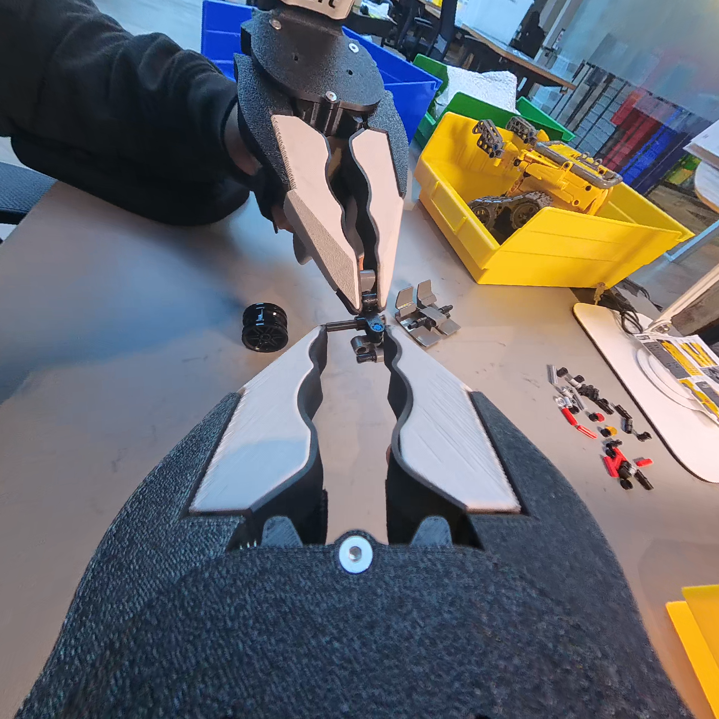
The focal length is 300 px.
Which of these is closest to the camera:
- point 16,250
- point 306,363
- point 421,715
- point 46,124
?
point 421,715

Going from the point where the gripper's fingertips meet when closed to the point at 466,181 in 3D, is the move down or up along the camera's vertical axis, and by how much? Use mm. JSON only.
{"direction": "up", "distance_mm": 251}

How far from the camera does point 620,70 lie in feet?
11.90

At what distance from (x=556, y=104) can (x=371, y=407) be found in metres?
6.25

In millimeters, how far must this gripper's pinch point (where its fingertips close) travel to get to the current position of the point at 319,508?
101

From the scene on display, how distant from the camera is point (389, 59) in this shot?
0.50m

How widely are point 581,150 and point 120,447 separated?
580.7 cm

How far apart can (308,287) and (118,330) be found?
0.14 meters

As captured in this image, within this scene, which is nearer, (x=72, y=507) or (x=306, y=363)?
(x=306, y=363)

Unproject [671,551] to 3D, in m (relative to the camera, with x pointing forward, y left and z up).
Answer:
(0.220, -0.228, -0.140)

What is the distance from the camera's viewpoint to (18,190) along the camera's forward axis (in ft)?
0.98

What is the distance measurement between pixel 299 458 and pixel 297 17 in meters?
0.22

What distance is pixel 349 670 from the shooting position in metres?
0.04

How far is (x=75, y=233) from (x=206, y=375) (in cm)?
16.0

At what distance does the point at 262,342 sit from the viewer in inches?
8.28

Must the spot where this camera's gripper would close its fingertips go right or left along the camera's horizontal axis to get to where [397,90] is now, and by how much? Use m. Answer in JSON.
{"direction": "right", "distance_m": 0.050}

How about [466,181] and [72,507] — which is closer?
[72,507]

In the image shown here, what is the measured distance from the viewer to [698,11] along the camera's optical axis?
9.835ft

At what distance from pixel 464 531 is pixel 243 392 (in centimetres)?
7.1

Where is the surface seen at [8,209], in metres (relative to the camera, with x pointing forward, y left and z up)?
(0.288, 0.336, 0.143)

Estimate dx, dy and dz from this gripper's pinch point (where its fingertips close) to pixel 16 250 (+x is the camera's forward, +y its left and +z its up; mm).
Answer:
(52, 233, 60)

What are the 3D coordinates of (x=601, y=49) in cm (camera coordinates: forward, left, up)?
(381.6, -306.3, 392.0)

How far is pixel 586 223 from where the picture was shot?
0.994 ft

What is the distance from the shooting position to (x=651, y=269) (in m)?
2.76

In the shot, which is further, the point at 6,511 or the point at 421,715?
the point at 6,511

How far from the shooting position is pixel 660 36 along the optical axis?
327.2 cm

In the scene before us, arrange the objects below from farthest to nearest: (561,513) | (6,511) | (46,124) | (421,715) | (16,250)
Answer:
1. (46,124)
2. (16,250)
3. (6,511)
4. (561,513)
5. (421,715)
